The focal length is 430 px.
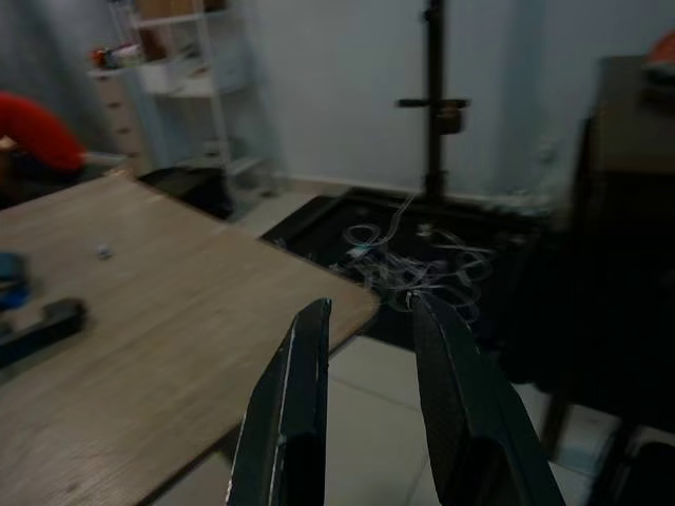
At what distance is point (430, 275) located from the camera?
1499mm

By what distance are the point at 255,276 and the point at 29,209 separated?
0.520m

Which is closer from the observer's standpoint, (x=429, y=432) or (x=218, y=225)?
(x=429, y=432)

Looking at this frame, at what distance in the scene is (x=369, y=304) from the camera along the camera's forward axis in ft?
1.176

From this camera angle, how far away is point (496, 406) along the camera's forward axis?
0.070 meters

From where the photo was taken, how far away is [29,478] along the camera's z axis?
0.824 feet

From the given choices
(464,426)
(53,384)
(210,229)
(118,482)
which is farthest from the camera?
(210,229)

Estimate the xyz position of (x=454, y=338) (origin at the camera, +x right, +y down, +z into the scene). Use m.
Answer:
(0.023, 0.018, 0.084)

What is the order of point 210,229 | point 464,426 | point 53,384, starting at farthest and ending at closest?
point 210,229
point 53,384
point 464,426

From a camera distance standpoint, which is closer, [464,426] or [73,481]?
[464,426]

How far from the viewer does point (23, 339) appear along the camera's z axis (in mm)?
357

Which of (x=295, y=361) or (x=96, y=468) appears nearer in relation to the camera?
(x=295, y=361)

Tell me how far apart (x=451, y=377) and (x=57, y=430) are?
0.995 ft

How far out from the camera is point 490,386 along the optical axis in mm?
74

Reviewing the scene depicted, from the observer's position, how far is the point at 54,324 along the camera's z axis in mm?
367

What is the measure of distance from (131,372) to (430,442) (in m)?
0.299

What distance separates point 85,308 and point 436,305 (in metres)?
0.404

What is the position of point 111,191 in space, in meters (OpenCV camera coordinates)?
(-0.385, -0.094, 0.732)

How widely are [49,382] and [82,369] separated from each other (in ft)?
0.078

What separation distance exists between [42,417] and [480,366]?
1.067 ft

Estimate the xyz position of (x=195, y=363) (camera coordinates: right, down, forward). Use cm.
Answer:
(-10.5, 8.7, 31.9)

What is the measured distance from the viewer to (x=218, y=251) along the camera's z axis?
47.1 centimetres

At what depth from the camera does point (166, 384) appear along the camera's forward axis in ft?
1.000
